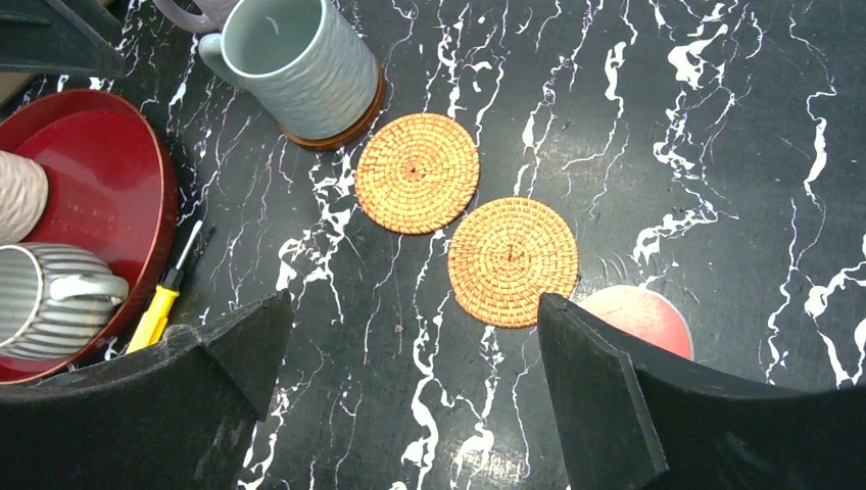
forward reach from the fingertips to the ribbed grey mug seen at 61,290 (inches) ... 4.6
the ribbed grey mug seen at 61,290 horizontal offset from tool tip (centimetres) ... left: 28.2
